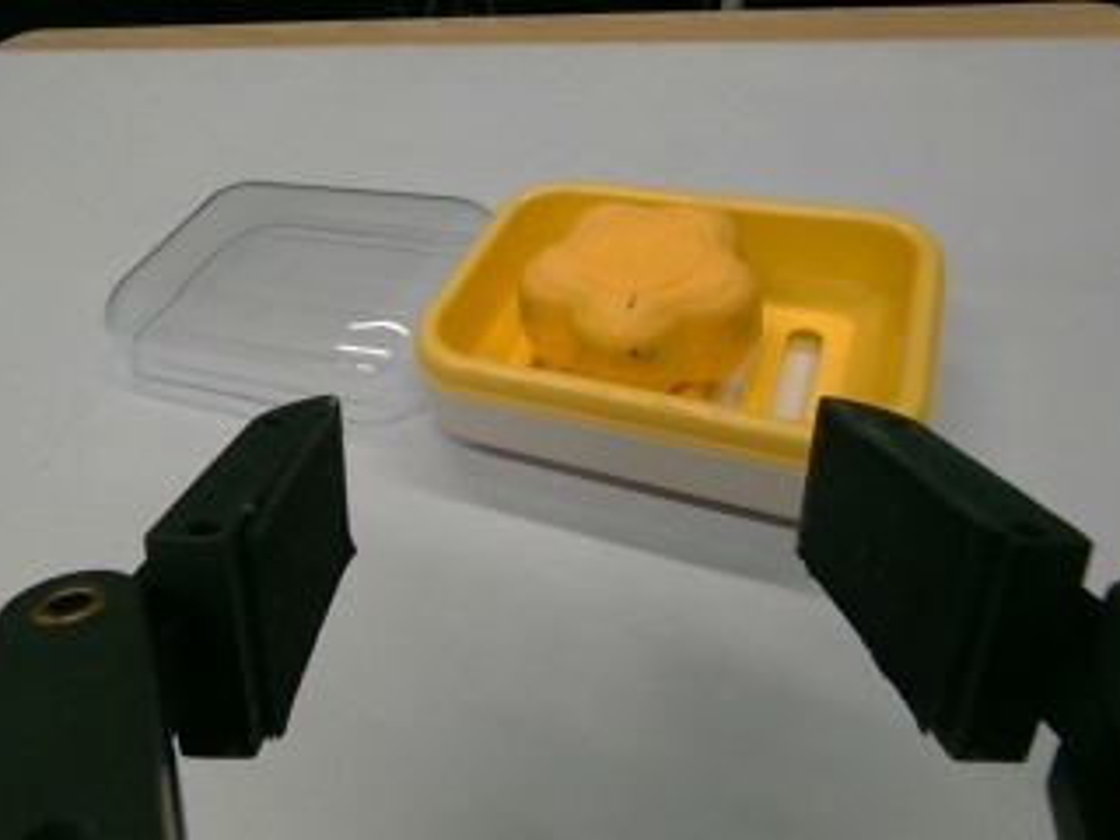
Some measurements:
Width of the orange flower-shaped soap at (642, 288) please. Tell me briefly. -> About 6.3 cm across.
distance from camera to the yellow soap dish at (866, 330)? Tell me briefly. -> Estimated at 21.7 cm.
